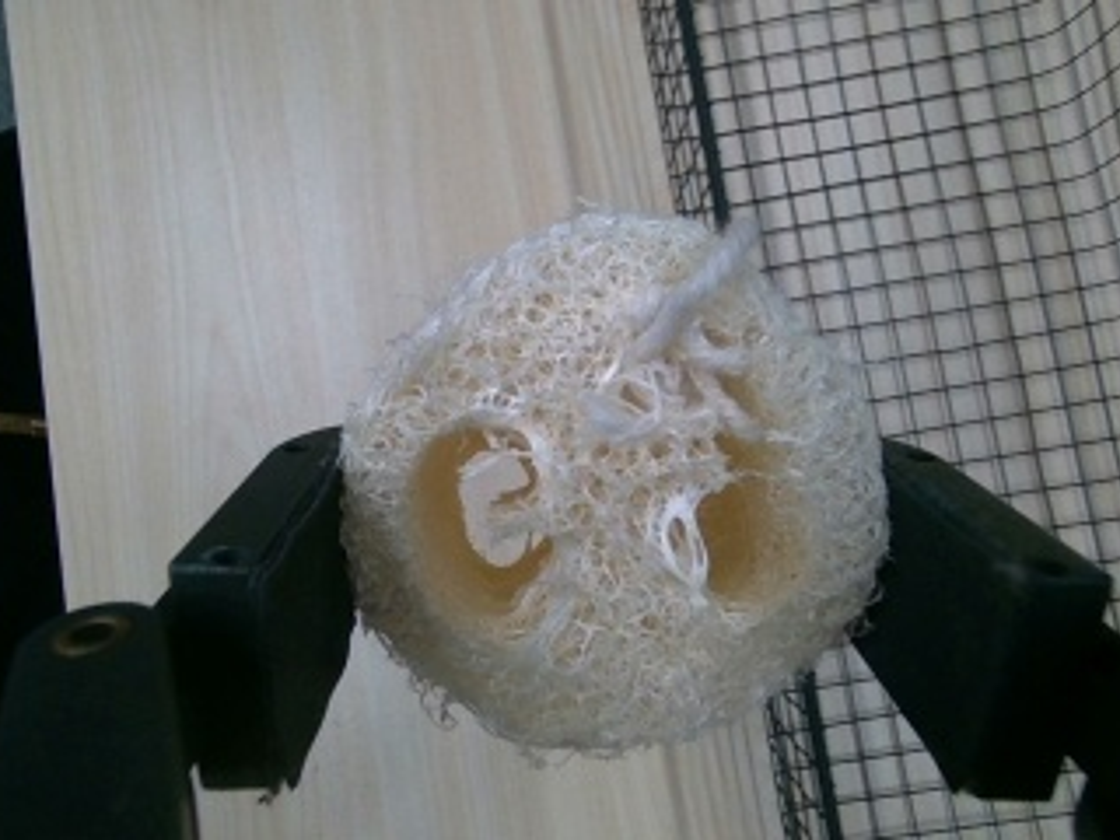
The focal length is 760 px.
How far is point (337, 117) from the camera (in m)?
0.288
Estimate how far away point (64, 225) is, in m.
0.291
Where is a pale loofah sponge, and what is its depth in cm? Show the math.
Location: (617, 526)
Edges: (389, 646), (822, 343)
Size in the image = sqrt((822 - 389)^2 + (646 - 343)^2) = 528 px
Real size: about 5.5 cm
Distance from the camera = focal length * real size / size in the image = 760 * 5.5 / 528 = 7.9 cm
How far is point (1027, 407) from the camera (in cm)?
26.1
